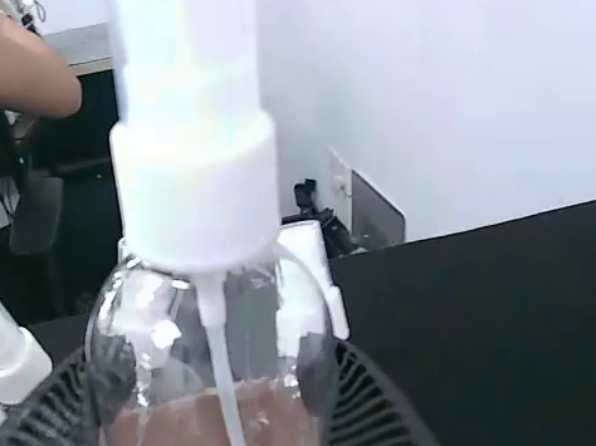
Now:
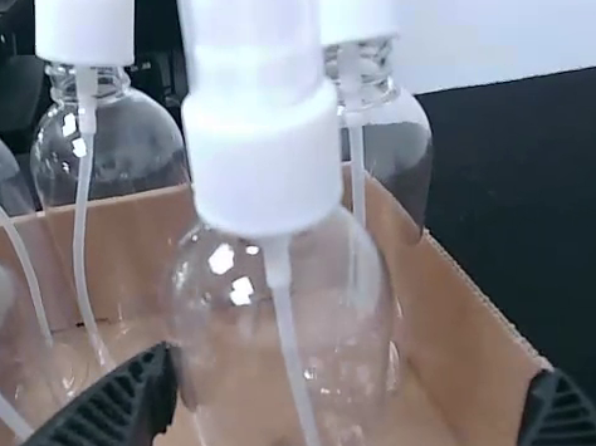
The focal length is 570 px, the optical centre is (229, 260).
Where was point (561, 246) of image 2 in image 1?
[502, 414]
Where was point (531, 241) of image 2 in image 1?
[479, 410]
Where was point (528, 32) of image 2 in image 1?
[493, 167]
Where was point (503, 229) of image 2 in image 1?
[458, 398]
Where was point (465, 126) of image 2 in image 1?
[428, 297]
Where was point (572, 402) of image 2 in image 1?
on the gripper
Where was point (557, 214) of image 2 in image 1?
[500, 383]
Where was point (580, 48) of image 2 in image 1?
[539, 182]
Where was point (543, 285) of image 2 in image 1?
out of view
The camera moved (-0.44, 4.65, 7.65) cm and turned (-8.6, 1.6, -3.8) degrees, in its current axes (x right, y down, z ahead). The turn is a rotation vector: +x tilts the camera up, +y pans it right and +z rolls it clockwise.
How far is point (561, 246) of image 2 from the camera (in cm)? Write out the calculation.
In image 1: (502, 414)
Lens distortion: small
Corrected for the turn = (502, 414) rotated by (8.6, -1.6, 3.8) degrees = (467, 340)
Parallax in x = 467 - 561 = -94 px
Pixels from centre = 467 - 229 = 238 px
Depth = (focal length * move right - pixels from centre * move ahead) / parallax = (570 * (-0.44) - 238 * 7.65) / (-94) = (-250.8 - 1820.7) / (-94) = -2071.5 / (-94) = 22.0 cm
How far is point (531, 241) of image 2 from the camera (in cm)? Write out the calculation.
In image 1: (479, 410)
Lens distortion: small
Corrected for the turn = (479, 410) rotated by (8.6, -1.6, 3.8) degrees = (446, 335)
Parallax in y = 335 - 241 = 94 px
Pixels from centre = 335 - 260 = 75 px
Depth = (focal length * move down - pixels from centre * move ahead) / parallax = (570 * 4.65 - 75 * 7.65) / 94 = (2650.5 - 573.75) / 94 = 2076.75 / 94 = 22.1 cm
